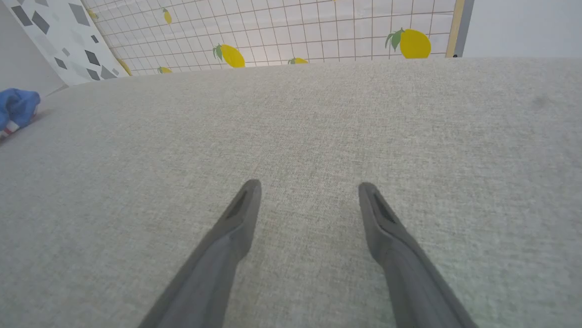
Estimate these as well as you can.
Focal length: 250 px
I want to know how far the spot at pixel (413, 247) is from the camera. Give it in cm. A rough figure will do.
7 cm
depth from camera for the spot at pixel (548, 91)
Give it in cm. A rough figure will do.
15 cm
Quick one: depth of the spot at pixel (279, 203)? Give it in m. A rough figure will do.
0.12 m
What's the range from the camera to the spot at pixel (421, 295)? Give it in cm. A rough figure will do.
6 cm
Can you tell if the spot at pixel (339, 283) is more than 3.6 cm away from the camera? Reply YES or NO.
YES
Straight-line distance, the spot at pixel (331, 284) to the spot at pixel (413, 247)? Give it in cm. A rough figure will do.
3 cm
